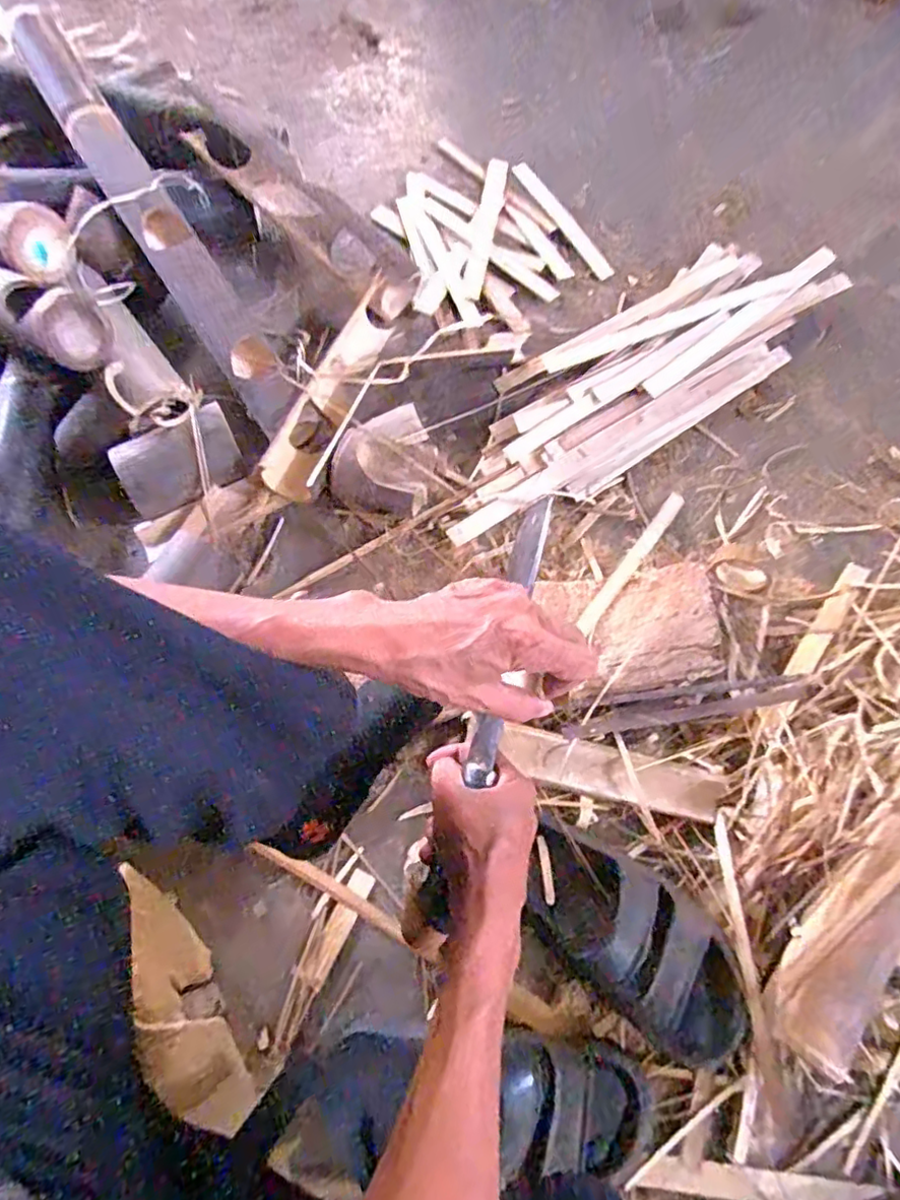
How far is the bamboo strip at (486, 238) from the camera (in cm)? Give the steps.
Endpoints: (501, 160), (466, 298)
Physical size: about 19.2 cm
Apparent size = sqrt((501 - 466)^2 + (298 - 160)^2) = 142 px
Focal length: about 630 px
Distance from the camera = focal length * physical size / apparent size = 630 * 19.2 / 142 = 85.2 cm
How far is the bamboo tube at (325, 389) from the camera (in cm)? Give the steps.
Endpoints: (385, 279), (277, 496)
Physical size: about 28.3 cm
Apparent size = sqrt((385 - 277)^2 + (496 - 279)^2) = 242 px
Distance from the camera = focal length * physical size / apparent size = 630 * 28.3 / 242 = 73.7 cm
